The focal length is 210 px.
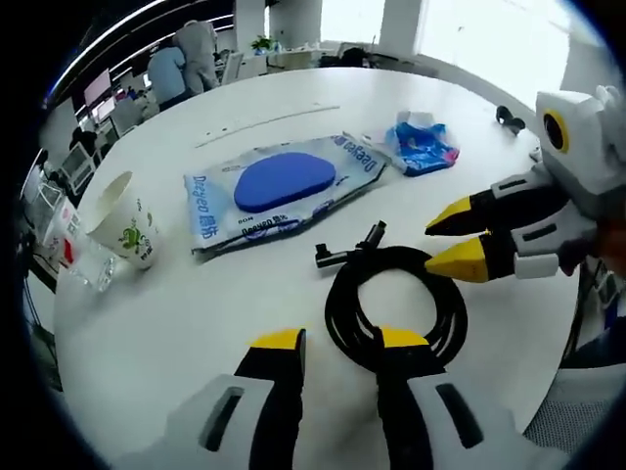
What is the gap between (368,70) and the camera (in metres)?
0.74

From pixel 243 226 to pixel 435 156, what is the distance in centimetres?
27.2

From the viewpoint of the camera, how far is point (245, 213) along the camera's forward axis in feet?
0.60

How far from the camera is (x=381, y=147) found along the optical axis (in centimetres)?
25.1

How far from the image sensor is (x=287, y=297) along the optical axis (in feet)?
0.48

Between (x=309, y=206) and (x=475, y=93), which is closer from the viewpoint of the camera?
(x=309, y=206)

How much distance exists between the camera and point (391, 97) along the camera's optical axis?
45.1cm

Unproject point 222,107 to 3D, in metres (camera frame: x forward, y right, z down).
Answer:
(0.393, -0.284, -0.343)

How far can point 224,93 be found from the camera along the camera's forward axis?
48.7 cm

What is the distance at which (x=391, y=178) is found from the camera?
232 millimetres

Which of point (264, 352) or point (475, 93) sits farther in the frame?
point (475, 93)

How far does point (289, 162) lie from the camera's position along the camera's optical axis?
0.22 m

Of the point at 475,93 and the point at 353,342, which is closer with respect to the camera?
the point at 353,342

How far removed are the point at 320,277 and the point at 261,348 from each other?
0.08m

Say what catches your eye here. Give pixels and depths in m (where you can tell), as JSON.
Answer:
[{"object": "table", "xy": [186, 323], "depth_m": 0.127}, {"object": "black coiled cable", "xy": [394, 305]}]

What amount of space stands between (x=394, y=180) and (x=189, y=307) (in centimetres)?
24.8

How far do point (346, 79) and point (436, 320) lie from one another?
744 millimetres

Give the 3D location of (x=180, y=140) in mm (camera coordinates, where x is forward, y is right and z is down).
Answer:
(299, -311, -205)
